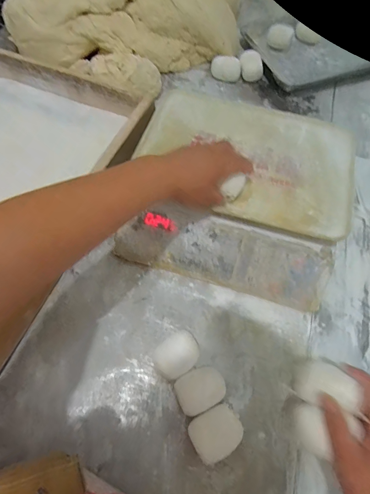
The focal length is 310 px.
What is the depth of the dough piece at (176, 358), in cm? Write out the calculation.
Edge pixels: (157, 371), (194, 337)
Actual size: about 6.9 cm
Size in pixels = sqrt((194 - 157)^2 + (371 - 337)^2) = 50 px
Distance from the camera = focal length * actual size / size in pixels = 310 * 6.9 / 50 = 42.8 cm
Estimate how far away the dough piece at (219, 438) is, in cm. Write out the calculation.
Edge pixels: (193, 447), (240, 421)
Actual size: about 6.7 cm
Size in pixels = sqrt((240 - 193)^2 + (447 - 421)^2) = 54 px
Distance from the camera = focal length * actual size / size in pixels = 310 * 6.7 / 54 = 38.5 cm
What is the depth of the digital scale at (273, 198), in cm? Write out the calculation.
Edge pixels: (132, 156), (350, 219)
Actual size: about 38.5 cm
Size in pixels = sqrt((350 - 132)^2 + (219 - 156)^2) = 227 px
Distance from the camera = focal length * actual size / size in pixels = 310 * 38.5 / 227 = 52.6 cm
